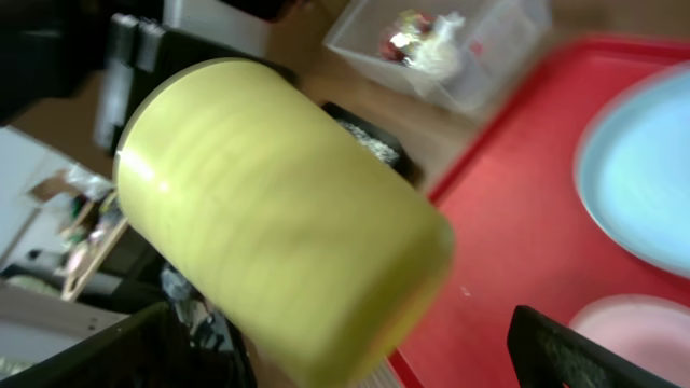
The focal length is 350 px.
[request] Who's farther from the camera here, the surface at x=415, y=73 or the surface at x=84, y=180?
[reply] the surface at x=84, y=180
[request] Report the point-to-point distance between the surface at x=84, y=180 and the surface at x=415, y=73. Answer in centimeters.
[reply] ~190.0 cm
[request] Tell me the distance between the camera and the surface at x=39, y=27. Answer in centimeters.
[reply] ~18.6 cm
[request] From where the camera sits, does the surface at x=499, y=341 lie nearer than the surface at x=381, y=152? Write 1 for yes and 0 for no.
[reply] 1
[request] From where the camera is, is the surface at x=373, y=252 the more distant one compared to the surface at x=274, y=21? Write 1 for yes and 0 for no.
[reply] 0
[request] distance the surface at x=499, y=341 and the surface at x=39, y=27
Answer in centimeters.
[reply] ~39.7 cm
